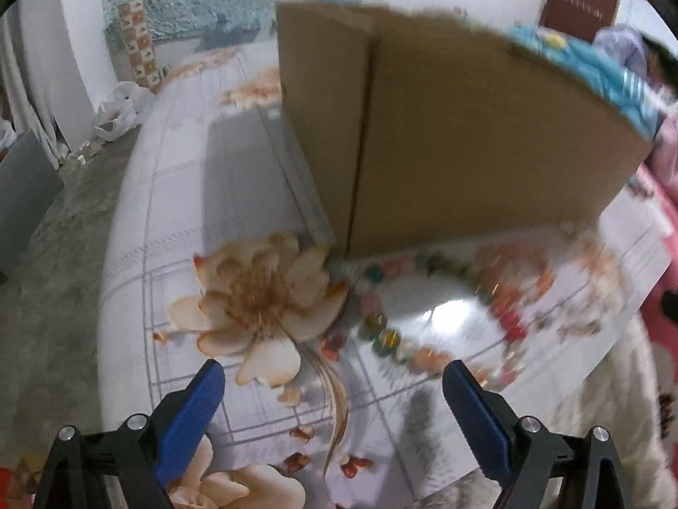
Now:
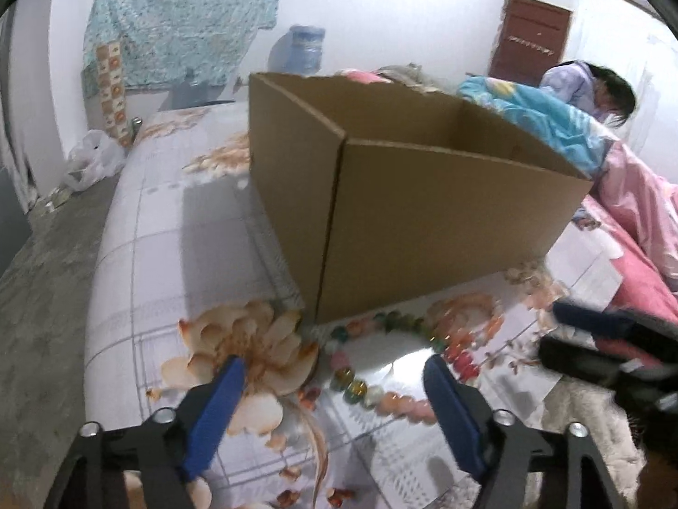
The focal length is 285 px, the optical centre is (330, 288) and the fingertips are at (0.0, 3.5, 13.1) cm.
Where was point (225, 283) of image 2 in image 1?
[248, 216]
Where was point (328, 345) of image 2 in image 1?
[359, 284]
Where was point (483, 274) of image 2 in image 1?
[535, 224]
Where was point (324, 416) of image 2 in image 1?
[348, 368]
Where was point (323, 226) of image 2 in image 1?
[354, 146]
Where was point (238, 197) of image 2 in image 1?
[269, 129]
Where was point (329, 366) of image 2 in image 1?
[358, 310]
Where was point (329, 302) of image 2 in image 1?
[363, 235]
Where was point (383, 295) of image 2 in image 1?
[425, 232]
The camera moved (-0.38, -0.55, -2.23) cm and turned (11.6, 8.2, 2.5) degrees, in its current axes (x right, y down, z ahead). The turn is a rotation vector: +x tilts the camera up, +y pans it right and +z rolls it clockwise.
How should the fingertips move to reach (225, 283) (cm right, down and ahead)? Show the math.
In image 1: (248, 216)
Lens distortion: small
Without the rotation = (248, 216) rotated by (-11.6, -8.2, -2.5) degrees = (203, 278)
Shift in x = 203 - 225 = -22 px
Pixels from centre = 203 - 330 = -127 px
Depth = (focal length * move right - pixels from centre * move ahead) / shift = (285 * (-0.38) - (-127) * (-2.23)) / (-22) = (-108.3 - 283.21) / (-22) = -391.51 / (-22) = 17.8 cm
Right of the camera ≈ -6.9 cm
Down from the camera ≈ -0.3 cm
From the fingertips = (right, down, depth) - fingertips = (-6.9, -0.3, 17.8) - (0.0, 3.5, 13.1) = (-6.9, -3.8, 4.7) cm
Would the fingertips close on that exact spot? no
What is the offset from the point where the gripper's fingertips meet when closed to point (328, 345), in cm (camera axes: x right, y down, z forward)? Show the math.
In image 1: (359, 284)
Lens distortion: small
Without the rotation = (359, 284) rotated by (-11.6, -8.2, -2.5) degrees = (319, 342)
Shift in x = 319 - 328 = -9 px, too small to triangulate
Estimated depth ≈ 16.5 cm
Right of the camera = (x - centre x) * depth / focal length = (328 - 330) * 16.5 / 285 = -0.1 cm
Down from the camera = (y - centre y) * depth / focal length = (345 - 288) * 16.5 / 285 = 3.3 cm
From the fingertips = (right, down, depth) - fingertips = (-0.1, 3.3, 16.5) - (0.0, 3.5, 13.1) = (-0.1, -0.2, 3.4) cm
Would the fingertips close on that exact spot? no
